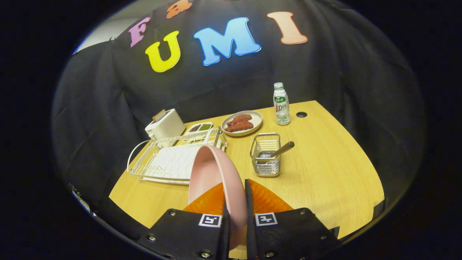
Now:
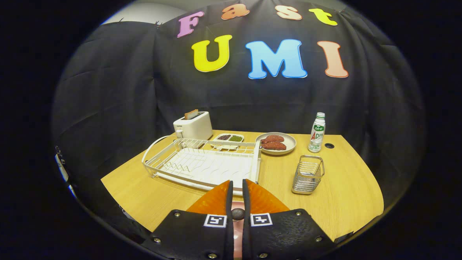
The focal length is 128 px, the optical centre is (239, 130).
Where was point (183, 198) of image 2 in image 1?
[166, 194]
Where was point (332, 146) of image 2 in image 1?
[305, 114]
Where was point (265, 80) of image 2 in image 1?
[220, 64]
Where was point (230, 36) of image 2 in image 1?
[177, 32]
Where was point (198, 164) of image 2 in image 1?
[174, 160]
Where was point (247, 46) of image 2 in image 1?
[195, 36]
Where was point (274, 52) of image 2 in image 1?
[222, 34]
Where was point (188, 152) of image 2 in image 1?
[165, 151]
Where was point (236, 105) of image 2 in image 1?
[200, 95]
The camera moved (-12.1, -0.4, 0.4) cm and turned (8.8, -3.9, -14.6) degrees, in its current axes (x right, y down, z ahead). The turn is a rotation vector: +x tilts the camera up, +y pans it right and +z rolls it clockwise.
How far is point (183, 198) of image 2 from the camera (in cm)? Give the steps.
In image 1: (166, 194)
Lens distortion: too large to triangulate
Depth by eye ≈ 30.9 cm
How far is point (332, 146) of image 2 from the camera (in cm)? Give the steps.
In image 1: (305, 114)
Lens distortion: too large to triangulate
Depth by eye ≈ 52.2 cm
